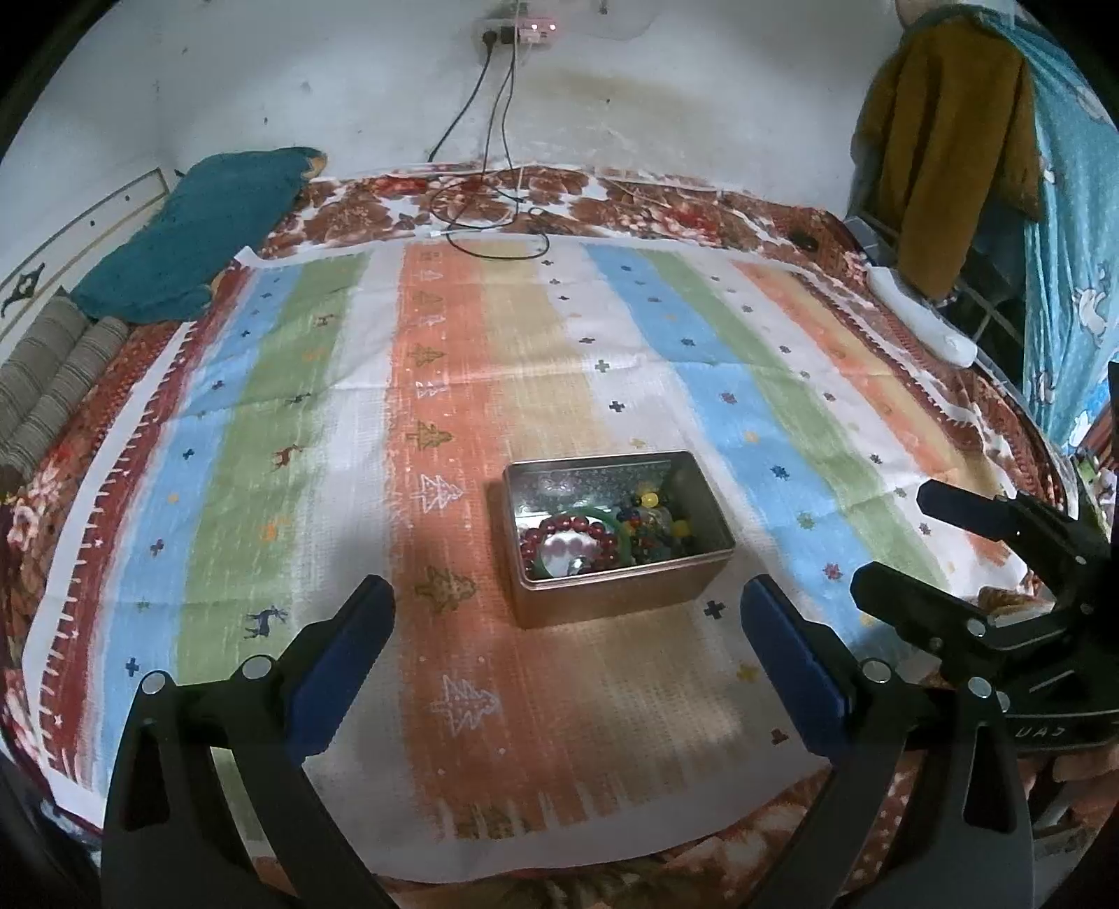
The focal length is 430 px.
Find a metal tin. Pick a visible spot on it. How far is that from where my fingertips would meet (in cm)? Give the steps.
Where the fingertips would meet: pixel (566, 573), depth ≈ 13.1 cm
Metal tin: pixel (538, 490), depth ≈ 31.0 cm
Forward = object depth - fingertip depth = 31.0 - 13.1 = 17.9 cm
Right of the fingertips ≈ -2.1 cm
Down from the fingertips ≈ -1.4 cm
Straight-line distance = √(forward² + right² + down²) = √(17.9² + (-2.1)² + (-1.4)²) = 18.1 cm
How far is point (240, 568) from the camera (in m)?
0.254
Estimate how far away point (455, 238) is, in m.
0.683
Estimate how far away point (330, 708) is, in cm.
6.9
